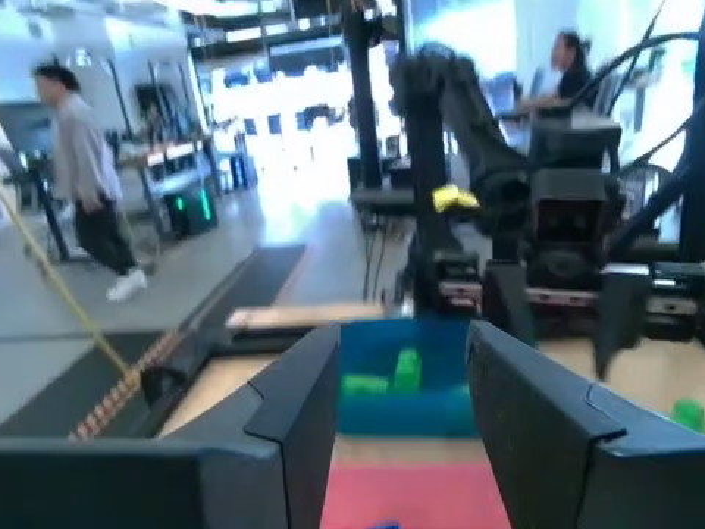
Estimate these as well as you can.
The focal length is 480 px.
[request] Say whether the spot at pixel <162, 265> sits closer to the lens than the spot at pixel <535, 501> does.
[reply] Nope
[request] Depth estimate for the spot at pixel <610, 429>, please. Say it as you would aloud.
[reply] Six centimetres
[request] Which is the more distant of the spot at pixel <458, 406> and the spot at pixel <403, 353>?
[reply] The spot at pixel <403, 353>
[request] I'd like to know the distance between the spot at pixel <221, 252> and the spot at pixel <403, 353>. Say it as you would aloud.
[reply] Three hundred seventy centimetres
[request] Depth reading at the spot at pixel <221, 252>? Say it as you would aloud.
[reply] Four hundred thirteen centimetres
